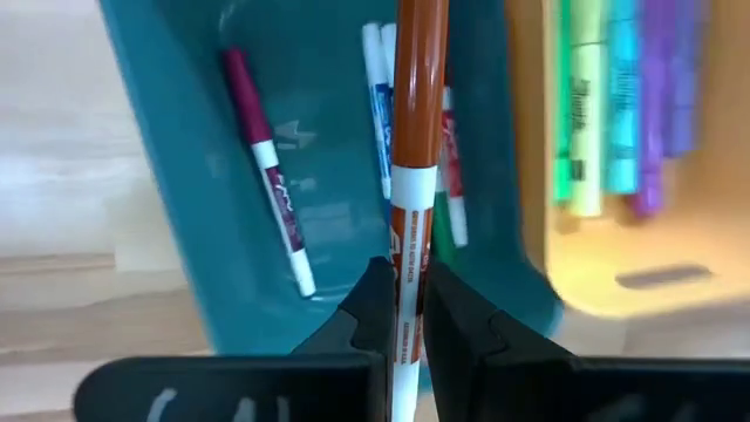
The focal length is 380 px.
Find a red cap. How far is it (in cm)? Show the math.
Location: (256, 128)
Opposite edges: (229, 49), (260, 141)
Size in pixels = √((260 - 229)² + (141 - 49)²) = 97 px
Real size ≈ 4.8 cm
Distance = focal length · real size / size in pixels = 380 · 4.8 / 97 = 18.8 cm
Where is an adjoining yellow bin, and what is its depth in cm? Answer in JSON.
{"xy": [628, 267], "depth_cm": 19.6}
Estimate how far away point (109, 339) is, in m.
0.232
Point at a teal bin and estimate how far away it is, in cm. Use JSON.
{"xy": [298, 39], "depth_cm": 20.2}
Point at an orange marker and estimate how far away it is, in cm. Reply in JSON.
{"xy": [410, 227], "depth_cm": 9.1}
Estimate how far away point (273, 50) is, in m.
0.201
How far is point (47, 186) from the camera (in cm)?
20.7
